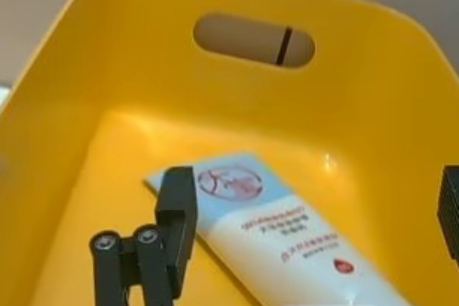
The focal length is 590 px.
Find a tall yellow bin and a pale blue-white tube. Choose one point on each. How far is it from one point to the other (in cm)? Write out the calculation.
Tall yellow bin: at (71, 98), depth ≈ 30.7 cm
Pale blue-white tube: at (281, 240), depth ≈ 29.8 cm
Offset across the image ≈ 13.1 cm
Depth offset = 30.7 - 29.8 = 0.9 cm
Distance = sqrt(offset across the image^2 + depth offset^2) = sqrt(13.1^2 + 0.9^2) = 13.1 cm
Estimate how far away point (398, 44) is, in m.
0.38
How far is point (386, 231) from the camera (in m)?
0.35
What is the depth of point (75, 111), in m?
0.32
